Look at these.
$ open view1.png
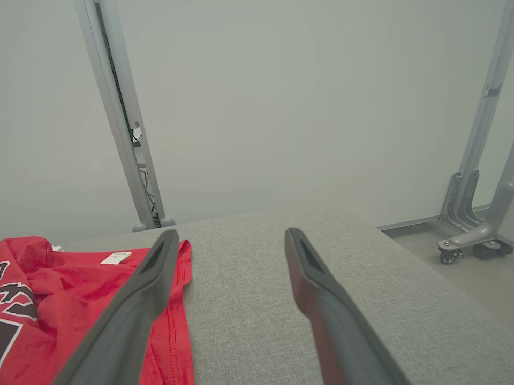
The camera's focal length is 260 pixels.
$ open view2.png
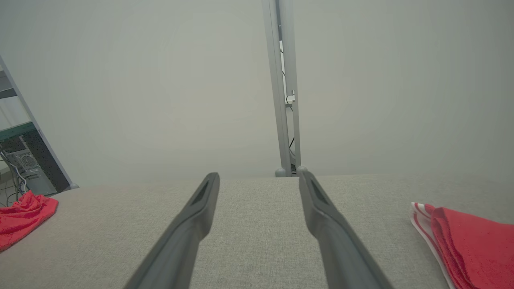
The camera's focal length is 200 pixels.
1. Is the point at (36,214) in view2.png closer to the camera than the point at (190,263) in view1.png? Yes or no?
no
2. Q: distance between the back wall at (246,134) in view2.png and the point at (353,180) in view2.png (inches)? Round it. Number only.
15
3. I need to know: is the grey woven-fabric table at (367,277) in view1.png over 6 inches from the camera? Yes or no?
yes
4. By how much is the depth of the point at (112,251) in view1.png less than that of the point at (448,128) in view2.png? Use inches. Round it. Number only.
8
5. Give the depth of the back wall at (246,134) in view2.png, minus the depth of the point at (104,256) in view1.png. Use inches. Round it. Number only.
14
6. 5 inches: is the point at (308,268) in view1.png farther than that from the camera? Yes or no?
no
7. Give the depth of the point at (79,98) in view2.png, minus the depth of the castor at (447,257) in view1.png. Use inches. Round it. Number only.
-5
